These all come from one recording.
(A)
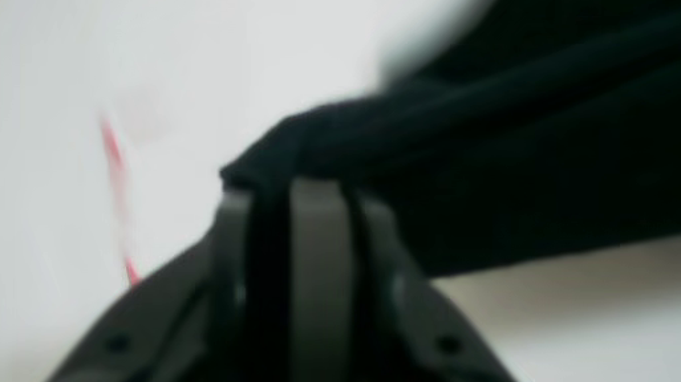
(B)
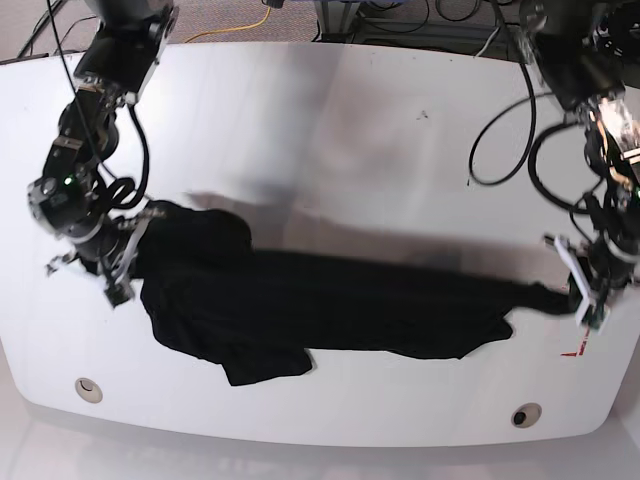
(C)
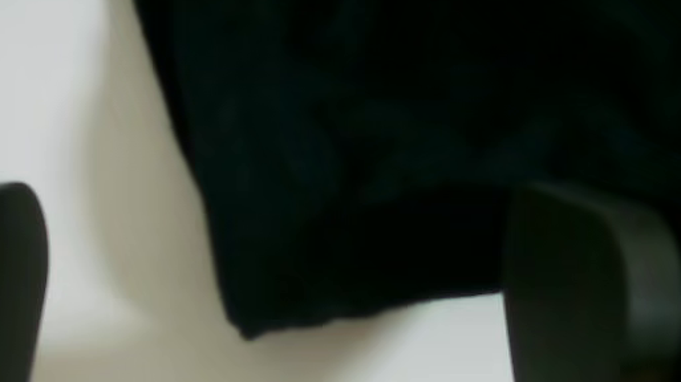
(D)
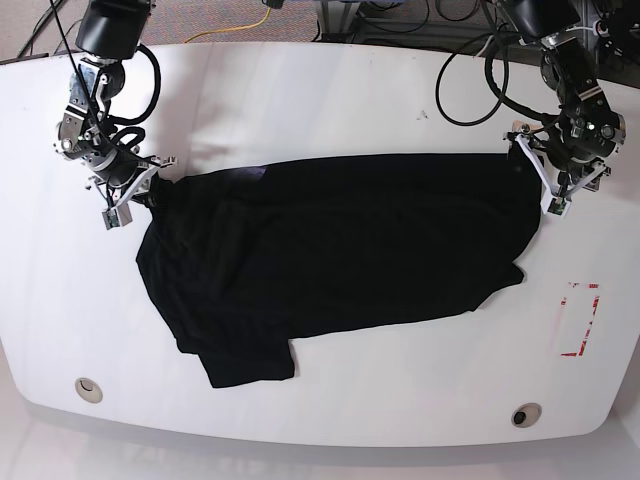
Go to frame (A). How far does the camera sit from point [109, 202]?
Roughly 42 cm.
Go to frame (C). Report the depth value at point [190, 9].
Roughly 13 cm from the viewpoint.
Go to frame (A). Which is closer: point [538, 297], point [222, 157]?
Closer: point [538, 297]
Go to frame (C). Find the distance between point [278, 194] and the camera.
Roughly 13 cm.
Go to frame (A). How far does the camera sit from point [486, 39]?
Point [486, 39] sits about 35 cm away.
